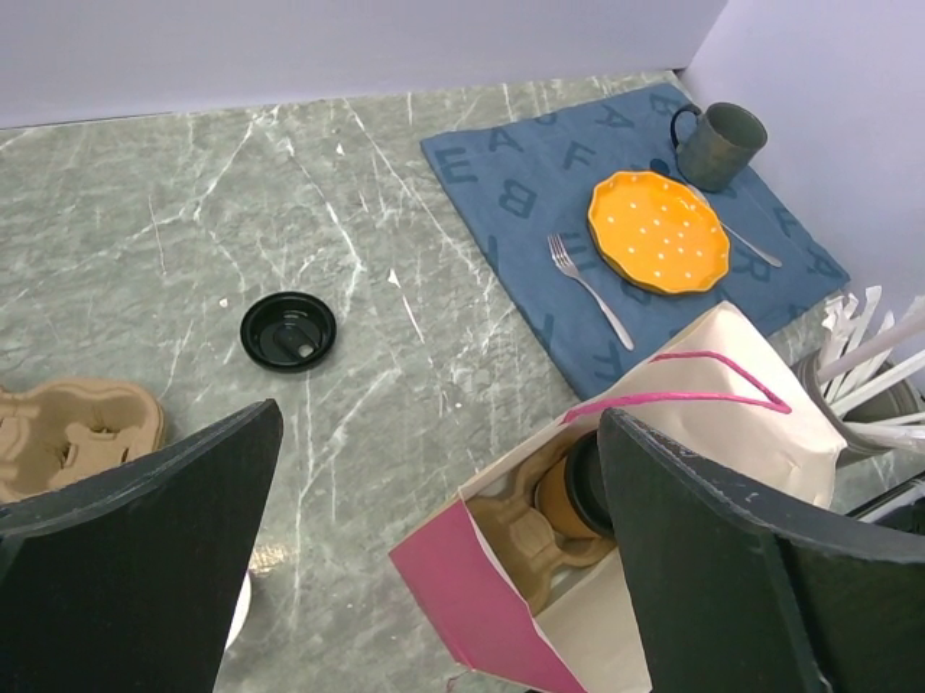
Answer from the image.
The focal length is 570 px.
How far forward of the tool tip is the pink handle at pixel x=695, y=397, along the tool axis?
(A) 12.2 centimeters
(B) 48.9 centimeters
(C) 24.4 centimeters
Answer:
(A)
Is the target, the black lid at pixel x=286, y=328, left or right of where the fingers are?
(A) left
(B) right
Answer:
(A)
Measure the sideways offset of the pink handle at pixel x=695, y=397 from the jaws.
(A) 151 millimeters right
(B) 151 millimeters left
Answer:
(A)
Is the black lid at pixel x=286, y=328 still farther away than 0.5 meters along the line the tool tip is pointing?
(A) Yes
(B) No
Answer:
(B)
